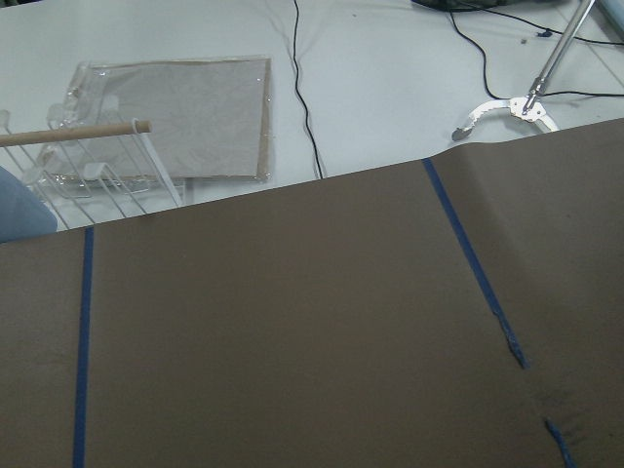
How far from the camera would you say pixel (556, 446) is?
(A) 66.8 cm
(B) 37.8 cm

B

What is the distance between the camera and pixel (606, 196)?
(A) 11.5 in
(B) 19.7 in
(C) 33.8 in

B

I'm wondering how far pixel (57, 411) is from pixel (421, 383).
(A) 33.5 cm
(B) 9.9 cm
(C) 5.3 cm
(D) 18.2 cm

A

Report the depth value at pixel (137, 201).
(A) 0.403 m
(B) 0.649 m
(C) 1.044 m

B

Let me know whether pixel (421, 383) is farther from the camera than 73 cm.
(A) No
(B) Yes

A

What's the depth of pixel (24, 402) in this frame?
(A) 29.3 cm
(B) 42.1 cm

B

